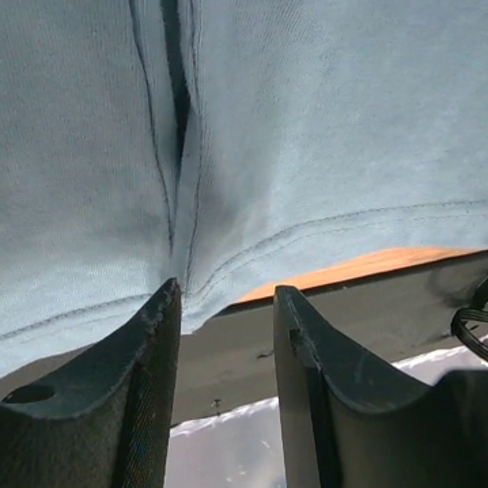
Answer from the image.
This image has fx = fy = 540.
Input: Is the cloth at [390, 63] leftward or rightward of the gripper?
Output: Pretty sure it's right.
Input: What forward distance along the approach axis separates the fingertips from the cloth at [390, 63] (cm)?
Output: Around 3.3 centimeters to go.
